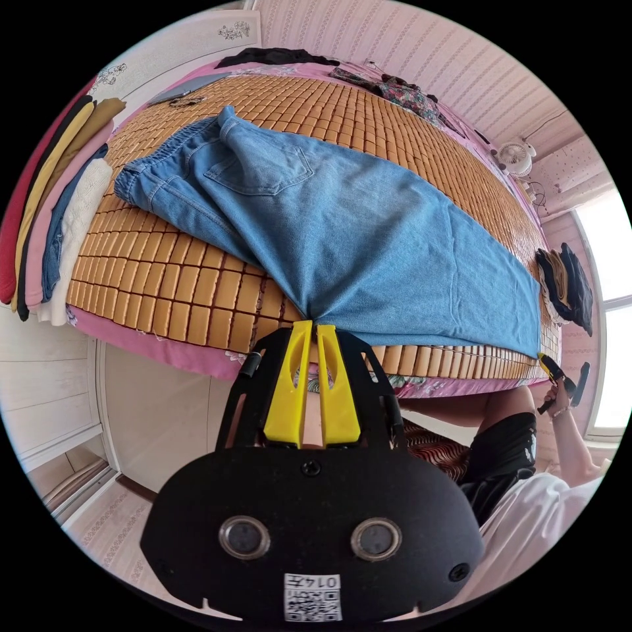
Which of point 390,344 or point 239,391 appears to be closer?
point 239,391

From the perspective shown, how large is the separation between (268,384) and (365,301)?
0.428 feet

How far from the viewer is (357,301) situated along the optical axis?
17.6cm

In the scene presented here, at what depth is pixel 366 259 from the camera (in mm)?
177

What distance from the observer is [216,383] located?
60.6cm

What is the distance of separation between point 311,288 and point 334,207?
0.10m

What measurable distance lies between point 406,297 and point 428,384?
12.9 centimetres

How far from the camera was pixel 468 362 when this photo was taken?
0.22 m

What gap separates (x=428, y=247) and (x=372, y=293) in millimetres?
119

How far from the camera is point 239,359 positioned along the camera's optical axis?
0.583 feet

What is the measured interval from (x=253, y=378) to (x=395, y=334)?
16.0cm

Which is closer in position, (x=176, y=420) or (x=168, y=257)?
(x=168, y=257)

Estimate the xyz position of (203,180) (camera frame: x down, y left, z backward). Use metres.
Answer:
(-0.165, 0.134, -0.153)

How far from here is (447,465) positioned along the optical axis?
26.5 centimetres

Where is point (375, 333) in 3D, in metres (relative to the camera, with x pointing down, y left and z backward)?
(0.011, -0.060, -0.186)

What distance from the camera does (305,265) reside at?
0.17 meters

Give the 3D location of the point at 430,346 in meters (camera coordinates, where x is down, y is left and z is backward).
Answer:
(0.030, -0.142, -0.206)

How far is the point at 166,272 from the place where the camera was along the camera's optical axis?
15.5 cm

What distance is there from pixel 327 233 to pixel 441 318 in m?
0.17

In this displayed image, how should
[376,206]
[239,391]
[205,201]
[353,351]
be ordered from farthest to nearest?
[376,206]
[205,201]
[353,351]
[239,391]

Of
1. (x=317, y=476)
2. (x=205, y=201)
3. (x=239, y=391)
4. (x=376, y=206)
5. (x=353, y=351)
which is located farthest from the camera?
(x=376, y=206)

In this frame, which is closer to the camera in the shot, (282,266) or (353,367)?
(353,367)

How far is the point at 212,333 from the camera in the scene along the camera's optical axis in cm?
16.2
